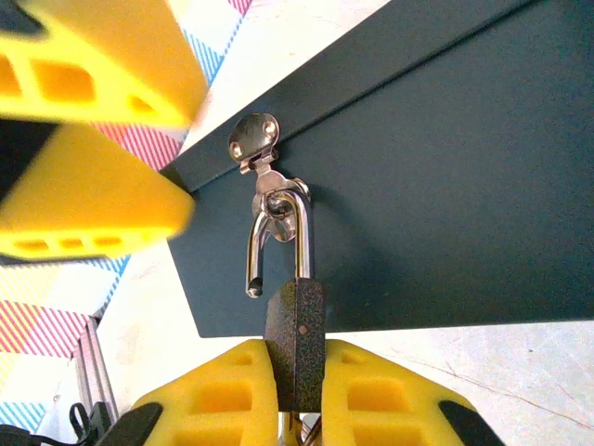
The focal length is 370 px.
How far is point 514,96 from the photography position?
7.3 cm

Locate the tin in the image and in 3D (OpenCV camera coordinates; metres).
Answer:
[445, 186], at (0.036, -0.009, 0.084)

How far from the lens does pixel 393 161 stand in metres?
0.091

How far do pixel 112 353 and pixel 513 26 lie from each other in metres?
0.581

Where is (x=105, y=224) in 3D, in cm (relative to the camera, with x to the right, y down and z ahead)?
(-6.3, 0.0, 12.2)

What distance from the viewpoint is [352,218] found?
10.2 cm

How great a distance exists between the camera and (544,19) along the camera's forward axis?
67mm

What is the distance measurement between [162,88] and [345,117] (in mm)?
46

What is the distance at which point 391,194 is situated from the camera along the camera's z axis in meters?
0.093

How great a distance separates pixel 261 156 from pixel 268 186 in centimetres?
1.0

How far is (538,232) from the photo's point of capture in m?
0.073

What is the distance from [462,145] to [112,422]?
1.645ft

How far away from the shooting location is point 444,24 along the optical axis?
0.253 ft

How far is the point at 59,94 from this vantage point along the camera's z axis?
73 mm

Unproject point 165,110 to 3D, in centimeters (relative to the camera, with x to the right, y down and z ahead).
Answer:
(-2.8, -2.5, 8.1)

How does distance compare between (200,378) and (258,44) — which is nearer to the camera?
(200,378)

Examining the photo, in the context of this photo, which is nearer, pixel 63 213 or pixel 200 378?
pixel 200 378

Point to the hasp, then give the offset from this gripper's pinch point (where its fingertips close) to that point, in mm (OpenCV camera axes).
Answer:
(252, 140), offset (-14, -60, 18)

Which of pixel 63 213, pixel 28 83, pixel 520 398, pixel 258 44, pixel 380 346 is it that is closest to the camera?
pixel 28 83
